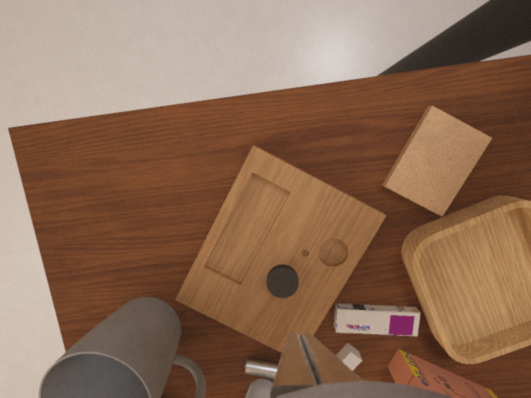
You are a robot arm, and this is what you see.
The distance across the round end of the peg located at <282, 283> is 3 cm.
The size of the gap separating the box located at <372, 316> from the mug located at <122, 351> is 15 cm.
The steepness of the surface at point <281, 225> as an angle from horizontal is 0 degrees.
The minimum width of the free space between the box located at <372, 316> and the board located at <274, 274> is 1 cm.
